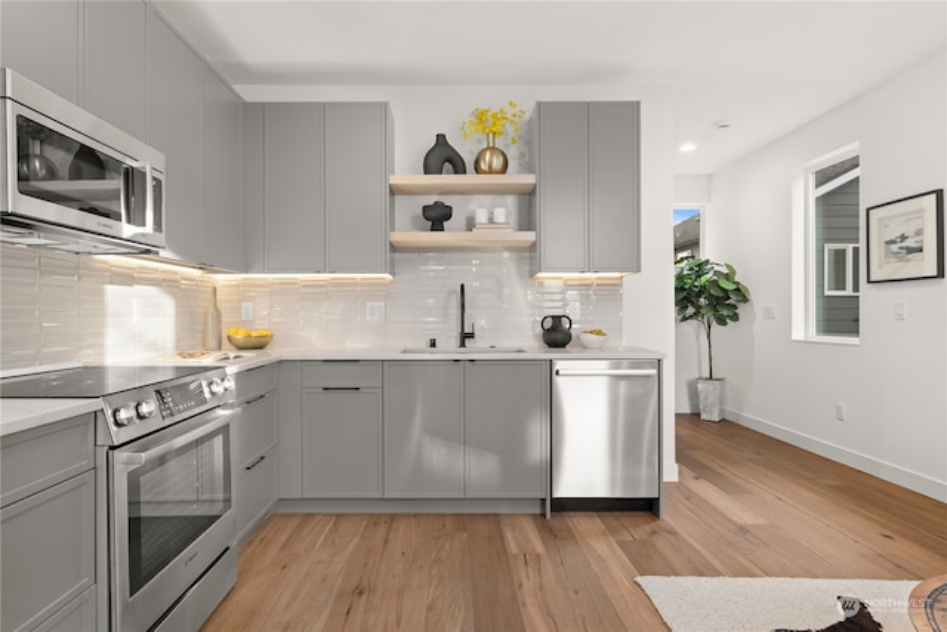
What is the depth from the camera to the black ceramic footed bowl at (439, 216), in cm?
349.2
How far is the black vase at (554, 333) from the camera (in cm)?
347.9
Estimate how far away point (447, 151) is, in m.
3.51
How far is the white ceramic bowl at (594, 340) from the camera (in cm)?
343.8
